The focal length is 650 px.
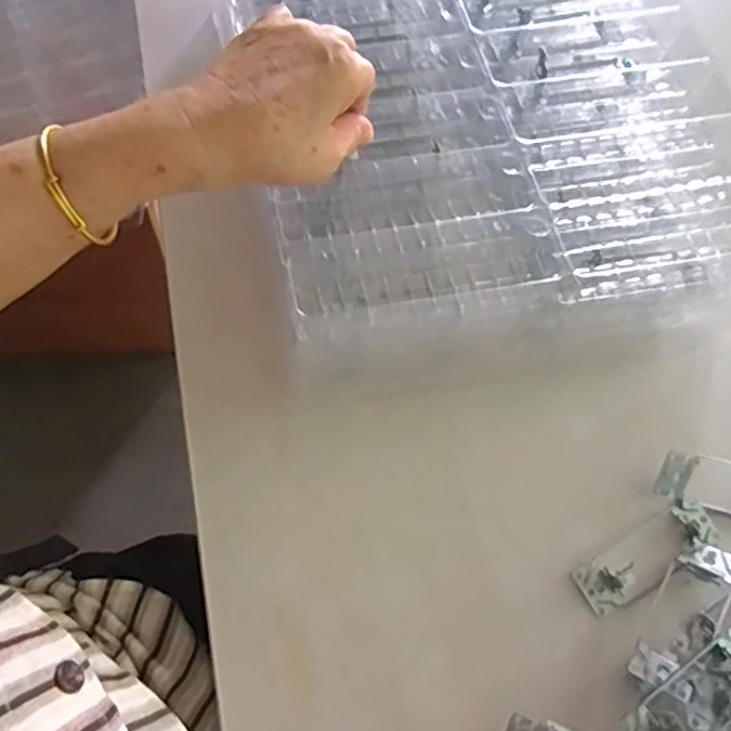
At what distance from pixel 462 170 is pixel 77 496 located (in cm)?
96.7

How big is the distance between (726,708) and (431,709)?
6.65 inches

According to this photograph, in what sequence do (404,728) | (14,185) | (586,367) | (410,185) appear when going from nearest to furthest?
1. (14,185)
2. (404,728)
3. (410,185)
4. (586,367)

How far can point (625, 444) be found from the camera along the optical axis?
49.1cm

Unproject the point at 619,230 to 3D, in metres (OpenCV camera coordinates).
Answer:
(0.169, -0.091, 0.447)

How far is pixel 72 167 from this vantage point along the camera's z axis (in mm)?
318

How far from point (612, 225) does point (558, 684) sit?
0.297 m

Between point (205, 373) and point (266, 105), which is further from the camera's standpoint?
point (205, 373)

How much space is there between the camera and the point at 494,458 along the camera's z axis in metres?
0.478

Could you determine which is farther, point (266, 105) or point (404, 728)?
point (404, 728)

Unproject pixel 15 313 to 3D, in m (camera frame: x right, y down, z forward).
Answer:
(-0.556, -0.083, 0.986)

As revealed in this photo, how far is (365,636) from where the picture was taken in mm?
422

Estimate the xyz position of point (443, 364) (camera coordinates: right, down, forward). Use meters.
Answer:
(0.058, -0.001, 0.494)

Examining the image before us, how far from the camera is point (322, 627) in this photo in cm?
42.3

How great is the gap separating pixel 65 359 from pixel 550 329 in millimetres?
869

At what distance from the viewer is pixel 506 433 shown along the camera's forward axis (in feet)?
1.595

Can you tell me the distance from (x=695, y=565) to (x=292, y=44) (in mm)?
410

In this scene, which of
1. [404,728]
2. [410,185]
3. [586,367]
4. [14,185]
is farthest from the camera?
[586,367]

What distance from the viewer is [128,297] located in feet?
3.330

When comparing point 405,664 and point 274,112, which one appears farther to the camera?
point 405,664

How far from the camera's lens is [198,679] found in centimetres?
42.4

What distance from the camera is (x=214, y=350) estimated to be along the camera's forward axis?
18.46 inches

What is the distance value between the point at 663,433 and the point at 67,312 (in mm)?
878
